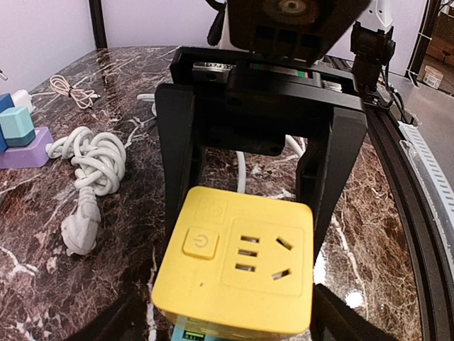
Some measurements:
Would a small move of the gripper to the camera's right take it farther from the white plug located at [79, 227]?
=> Yes
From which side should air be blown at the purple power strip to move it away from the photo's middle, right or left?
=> Right
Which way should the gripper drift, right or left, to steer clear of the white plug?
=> Right
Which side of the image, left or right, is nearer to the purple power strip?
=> Left
